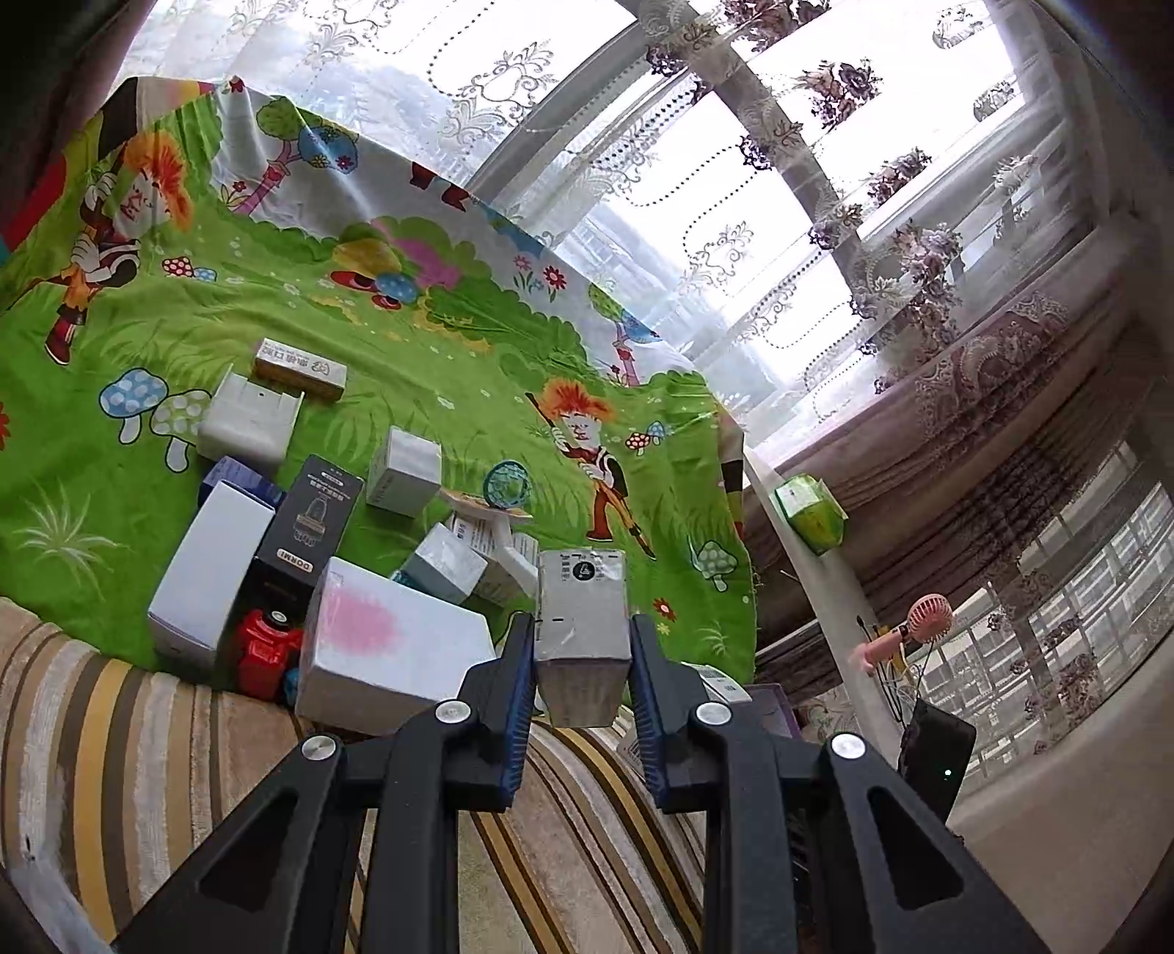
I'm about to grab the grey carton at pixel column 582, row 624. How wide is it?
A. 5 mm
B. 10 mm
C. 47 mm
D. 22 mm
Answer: D
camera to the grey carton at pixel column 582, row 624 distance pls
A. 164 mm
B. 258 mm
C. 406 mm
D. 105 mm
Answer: D
